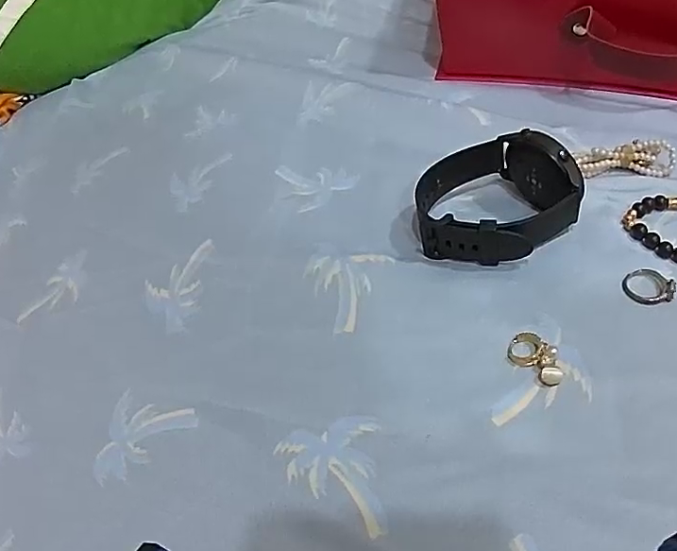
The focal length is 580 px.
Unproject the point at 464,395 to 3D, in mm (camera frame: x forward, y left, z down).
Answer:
(217, -48, 46)

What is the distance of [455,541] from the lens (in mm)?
178

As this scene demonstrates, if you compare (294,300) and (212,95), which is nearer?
(294,300)

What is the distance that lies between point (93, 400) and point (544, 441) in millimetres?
197

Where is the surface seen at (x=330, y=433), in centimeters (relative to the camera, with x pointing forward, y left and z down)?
(21.6, 0.3, 6.0)

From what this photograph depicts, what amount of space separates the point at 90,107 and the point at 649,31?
0.45 meters

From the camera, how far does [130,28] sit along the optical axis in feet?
1.82

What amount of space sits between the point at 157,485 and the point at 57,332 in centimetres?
12.0

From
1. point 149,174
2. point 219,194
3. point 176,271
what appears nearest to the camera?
point 176,271

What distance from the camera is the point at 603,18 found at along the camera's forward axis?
31.8 cm

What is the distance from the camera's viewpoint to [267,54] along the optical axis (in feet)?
1.55

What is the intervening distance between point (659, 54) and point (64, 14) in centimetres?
53.3

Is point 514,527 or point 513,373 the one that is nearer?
point 514,527

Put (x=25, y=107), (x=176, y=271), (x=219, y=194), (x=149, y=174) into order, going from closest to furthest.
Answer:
(x=176, y=271) < (x=219, y=194) < (x=149, y=174) < (x=25, y=107)

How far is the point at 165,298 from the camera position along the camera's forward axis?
0.937 ft

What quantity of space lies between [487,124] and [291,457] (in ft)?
0.76

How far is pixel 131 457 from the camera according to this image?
224 millimetres

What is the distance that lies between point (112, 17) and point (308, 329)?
470 mm

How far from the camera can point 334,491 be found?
199 mm

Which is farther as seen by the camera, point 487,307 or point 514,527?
point 487,307

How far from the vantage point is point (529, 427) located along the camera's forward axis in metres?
0.20

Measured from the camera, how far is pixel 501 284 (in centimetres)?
25.3

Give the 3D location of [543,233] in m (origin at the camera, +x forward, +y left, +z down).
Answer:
(0.255, -0.093, -0.021)
